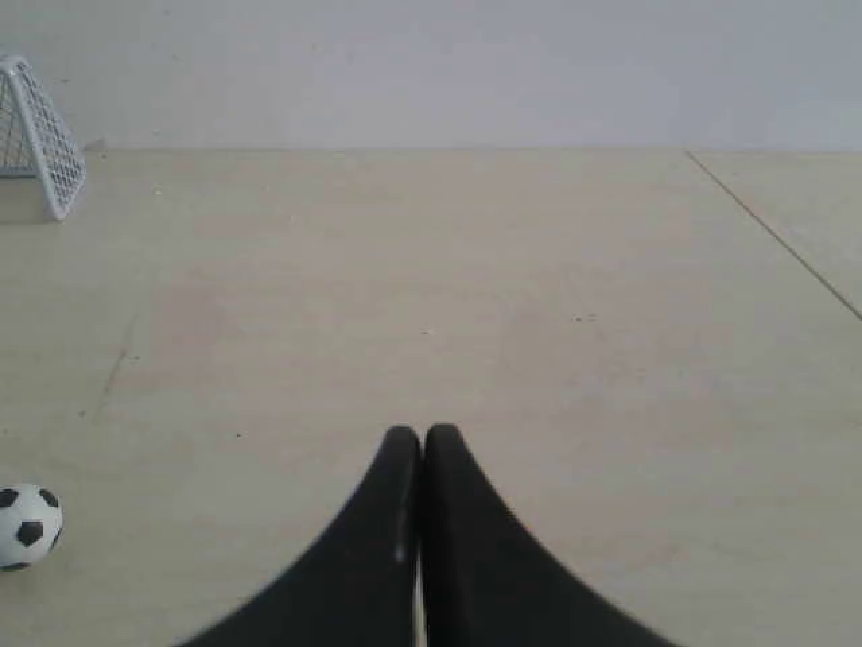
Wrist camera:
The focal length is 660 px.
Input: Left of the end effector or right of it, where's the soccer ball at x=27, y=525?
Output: left
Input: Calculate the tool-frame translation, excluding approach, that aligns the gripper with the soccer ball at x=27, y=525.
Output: 16.5cm left / 11.4cm down
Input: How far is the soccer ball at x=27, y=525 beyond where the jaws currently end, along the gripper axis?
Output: roughly 12.9cm
